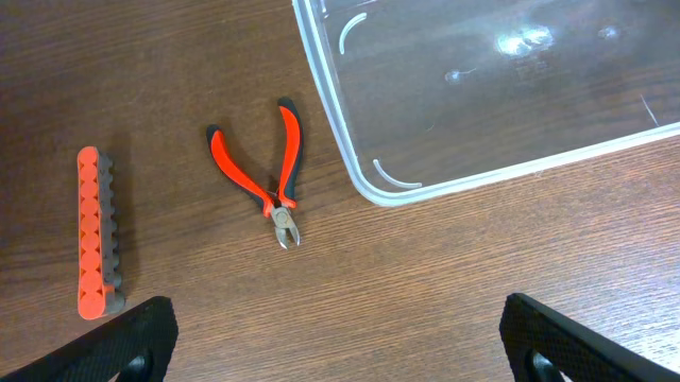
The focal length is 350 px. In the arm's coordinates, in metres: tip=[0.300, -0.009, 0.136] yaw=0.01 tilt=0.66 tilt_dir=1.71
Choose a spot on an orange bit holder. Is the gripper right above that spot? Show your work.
Orange bit holder: at (100, 298)
Going straight down, the gripper lands at: (360, 283)
Gap right in the picture ≈ -0.171 m
Gap up in the picture ≈ -0.012 m
Picture right, in the arm's axes = (cos(yaw), sin(yaw)) = (cos(0.01), sin(0.01)) = (1.000, 0.010)
Picture up, in the arm's axes = (-sin(yaw), cos(yaw)) = (-0.010, 1.000)
Move = gap right × picture right + gap up × picture up = -0.171 × (1.000, 0.010) + (-0.012) × (-0.010, 1.000) = (-0.171, -0.014) m
New position = tip + move = (0.300, -0.009) + (-0.171, -0.014) = (0.129, -0.023) m
Distance to move = √((-0.171)² + (-0.014)²) = 0.172 m
Lined up (within 0.02 m)? 0.172 ≥ 0.02, so no
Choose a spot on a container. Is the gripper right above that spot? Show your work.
Container: at (480, 91)
Going straight down, the gripper lands at: (360, 283)
Gap right in the picture ≈ 0.090 m
Gap up in the picture ≈ 0.141 m
Picture right, in the arm's axes = (cos(yaw), sin(yaw)) = (cos(0.01), sin(0.01)) = (1.000, 0.010)
Picture up, in the arm's axes = (-sin(yaw), cos(yaw)) = (-0.010, 1.000)
Move = gap right × picture right + gap up × picture up = 0.090 × (1.000, 0.010) + 0.141 × (-0.010, 1.000) = (0.089, 0.142) m
New position = tip + move = (0.300, -0.009) + (0.089, 0.142) = (0.389, 0.133) m
Distance to move = √(0.089² + 0.142²) = 0.168 m
Lined up (within 0.02 m)? 0.168 ≥ 0.02, so no
